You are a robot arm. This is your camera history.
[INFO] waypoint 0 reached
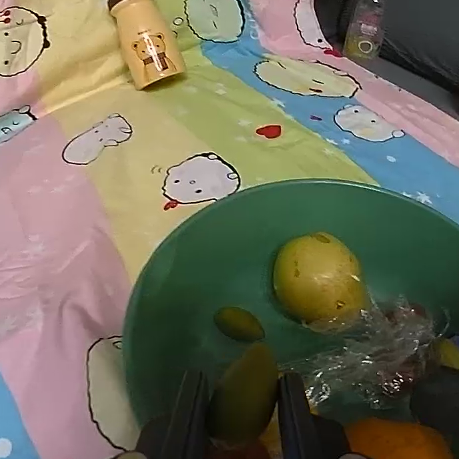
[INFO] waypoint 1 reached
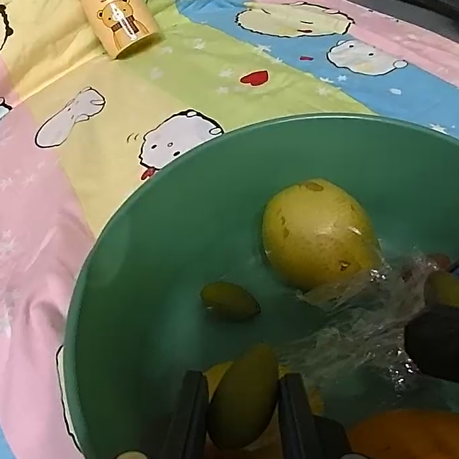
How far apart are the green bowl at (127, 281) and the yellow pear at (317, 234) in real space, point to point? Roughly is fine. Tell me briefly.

Around 0.09 metres, point to point.

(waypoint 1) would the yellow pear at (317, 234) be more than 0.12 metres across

No.

